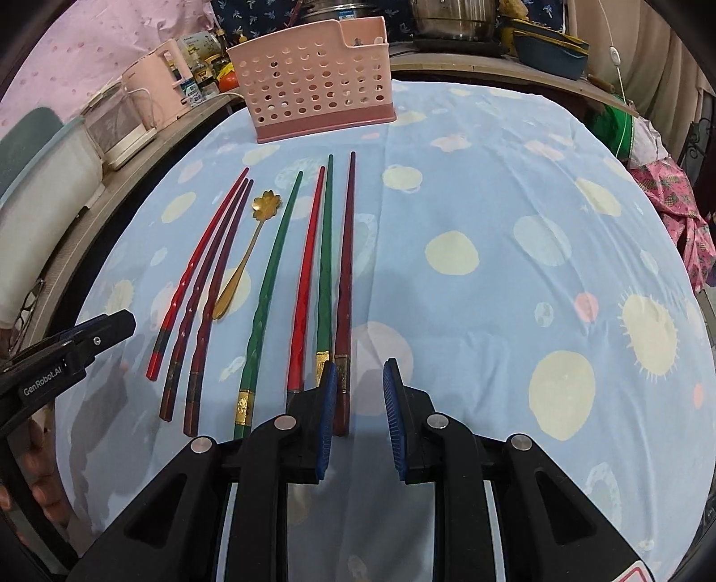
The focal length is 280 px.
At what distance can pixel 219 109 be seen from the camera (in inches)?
18.37

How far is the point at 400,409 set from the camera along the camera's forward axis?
0.082 meters

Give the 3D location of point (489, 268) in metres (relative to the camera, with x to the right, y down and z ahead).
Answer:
(0.078, -0.020, 0.153)

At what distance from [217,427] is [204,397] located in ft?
0.069

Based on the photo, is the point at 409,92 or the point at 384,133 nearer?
the point at 384,133

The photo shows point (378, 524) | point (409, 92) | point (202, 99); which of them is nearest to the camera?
point (378, 524)

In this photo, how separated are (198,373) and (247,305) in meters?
0.055

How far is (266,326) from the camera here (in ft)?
0.516

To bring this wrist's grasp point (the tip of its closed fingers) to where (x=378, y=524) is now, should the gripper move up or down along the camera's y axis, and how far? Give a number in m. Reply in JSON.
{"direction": "down", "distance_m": 0.062}

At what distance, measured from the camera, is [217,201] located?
246 mm

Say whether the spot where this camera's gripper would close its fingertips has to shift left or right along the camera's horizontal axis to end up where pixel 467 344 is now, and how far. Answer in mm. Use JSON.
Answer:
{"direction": "right", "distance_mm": 53}

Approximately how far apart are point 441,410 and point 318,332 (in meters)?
0.076

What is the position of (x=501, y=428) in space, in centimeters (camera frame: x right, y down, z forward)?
(6.6, 5.9, 10.7)

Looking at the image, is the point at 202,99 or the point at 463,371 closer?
the point at 463,371

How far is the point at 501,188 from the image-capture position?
0.188 metres

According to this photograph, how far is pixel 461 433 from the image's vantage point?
0.225 feet

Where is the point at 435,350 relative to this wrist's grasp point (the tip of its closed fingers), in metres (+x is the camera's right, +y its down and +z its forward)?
(0.037, -0.012, 0.005)

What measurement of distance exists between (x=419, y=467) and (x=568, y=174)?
28.3cm

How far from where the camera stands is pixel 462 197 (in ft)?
0.618

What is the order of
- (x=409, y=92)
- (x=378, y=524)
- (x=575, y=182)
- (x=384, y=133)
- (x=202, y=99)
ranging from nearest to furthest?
(x=378, y=524), (x=575, y=182), (x=384, y=133), (x=409, y=92), (x=202, y=99)

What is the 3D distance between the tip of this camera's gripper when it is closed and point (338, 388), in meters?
0.013

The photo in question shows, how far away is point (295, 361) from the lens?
141mm

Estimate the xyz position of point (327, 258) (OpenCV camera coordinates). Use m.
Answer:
(-0.021, -0.027, 0.175)

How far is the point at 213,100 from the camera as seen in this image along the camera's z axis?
1.595 feet

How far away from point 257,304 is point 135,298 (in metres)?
0.148

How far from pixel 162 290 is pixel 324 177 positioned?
0.570ft

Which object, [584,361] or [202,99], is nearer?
[584,361]
